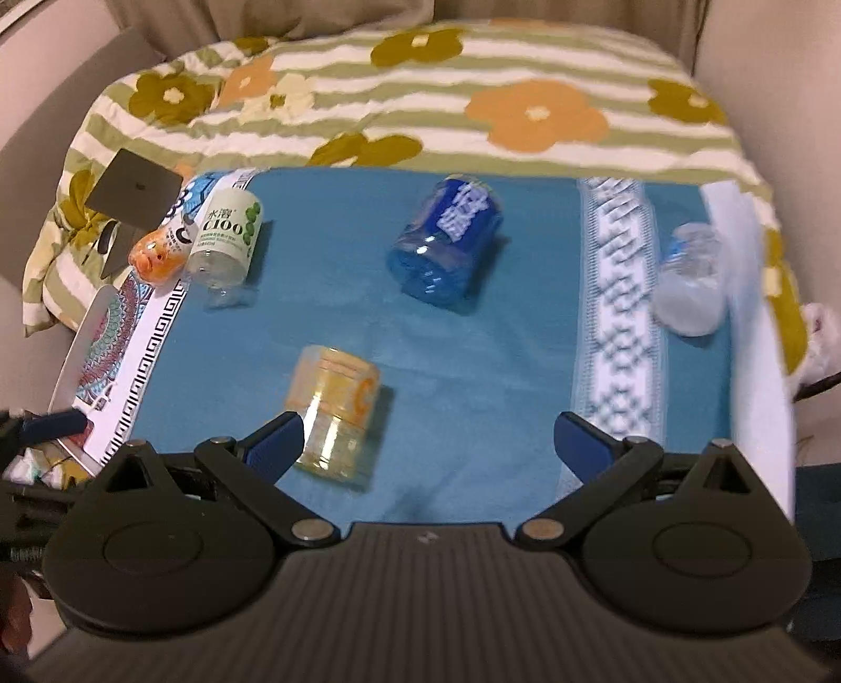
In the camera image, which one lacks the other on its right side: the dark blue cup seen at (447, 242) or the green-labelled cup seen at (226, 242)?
the dark blue cup
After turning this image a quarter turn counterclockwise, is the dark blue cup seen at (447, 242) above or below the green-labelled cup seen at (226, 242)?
above
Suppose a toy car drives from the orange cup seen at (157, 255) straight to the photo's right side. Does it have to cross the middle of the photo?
yes
